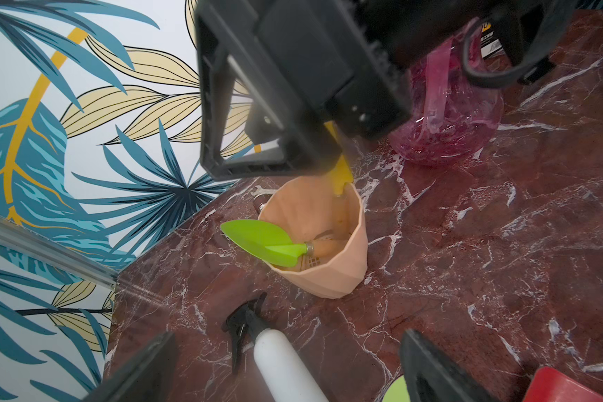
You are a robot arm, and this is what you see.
In a Cartesian frame with y pointing up over the image, would subtracting the y of the lime-green trowel from the y of the white spray bottle at column 285, row 365 give a positive or negative number? -> negative
If the hand sits mid-frame, which side of it, right or left, has less room to spare because of the pink bottle at column 449, row 118? -> right
After swapping the pink bottle at column 449, row 118 with the lime-green trowel, is the pink bottle at column 449, row 118 on the left or right side of the lime-green trowel, as seen by the camera? -> left
